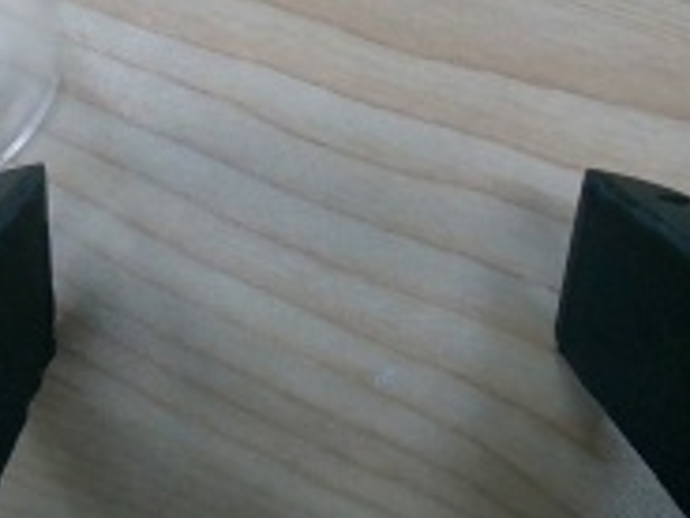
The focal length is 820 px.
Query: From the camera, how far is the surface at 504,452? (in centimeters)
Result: ~10.5 cm
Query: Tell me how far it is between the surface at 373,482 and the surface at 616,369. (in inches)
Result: ~1.2 in
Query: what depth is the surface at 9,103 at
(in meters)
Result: ~0.108 m
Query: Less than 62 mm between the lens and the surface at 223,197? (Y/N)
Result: N
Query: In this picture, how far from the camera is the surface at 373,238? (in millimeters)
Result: ~114 mm
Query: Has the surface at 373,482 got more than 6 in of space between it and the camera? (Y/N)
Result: N
